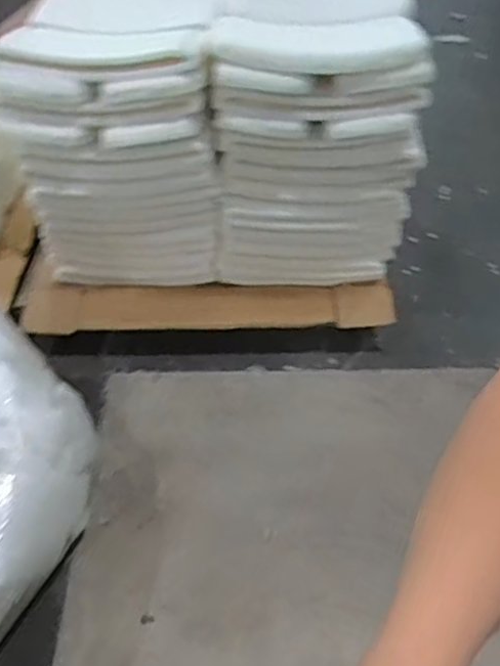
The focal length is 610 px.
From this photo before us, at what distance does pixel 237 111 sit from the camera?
51.05 inches

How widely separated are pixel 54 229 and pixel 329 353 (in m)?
0.788

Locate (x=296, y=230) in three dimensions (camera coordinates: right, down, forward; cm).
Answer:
(11.8, -26.1, 155.7)

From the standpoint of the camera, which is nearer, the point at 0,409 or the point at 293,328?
the point at 0,409

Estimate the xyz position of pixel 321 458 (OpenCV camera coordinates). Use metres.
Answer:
(0.172, 0.304, 1.510)

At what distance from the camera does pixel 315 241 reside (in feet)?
5.222

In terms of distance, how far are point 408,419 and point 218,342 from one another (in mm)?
527

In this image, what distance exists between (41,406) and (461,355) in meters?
1.105

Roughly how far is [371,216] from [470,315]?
1.596 ft

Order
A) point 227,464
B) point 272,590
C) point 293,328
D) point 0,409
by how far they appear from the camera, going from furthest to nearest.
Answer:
point 293,328 > point 227,464 > point 272,590 > point 0,409

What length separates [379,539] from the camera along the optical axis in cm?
139.0

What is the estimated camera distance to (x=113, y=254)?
62.50 inches

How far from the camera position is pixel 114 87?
122.2 centimetres

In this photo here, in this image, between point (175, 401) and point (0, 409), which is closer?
point (0, 409)

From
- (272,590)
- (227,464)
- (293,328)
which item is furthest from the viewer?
(293,328)

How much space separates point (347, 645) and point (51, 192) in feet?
3.855

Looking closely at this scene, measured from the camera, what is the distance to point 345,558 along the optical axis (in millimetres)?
1363

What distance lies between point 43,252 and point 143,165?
44.5 centimetres

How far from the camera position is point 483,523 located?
326 mm

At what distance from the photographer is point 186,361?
165.7 centimetres

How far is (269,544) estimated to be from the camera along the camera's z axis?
137.0cm

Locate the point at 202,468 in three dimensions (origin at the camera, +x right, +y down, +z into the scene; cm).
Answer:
(-11.4, 32.0, 146.7)

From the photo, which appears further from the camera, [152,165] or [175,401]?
[175,401]
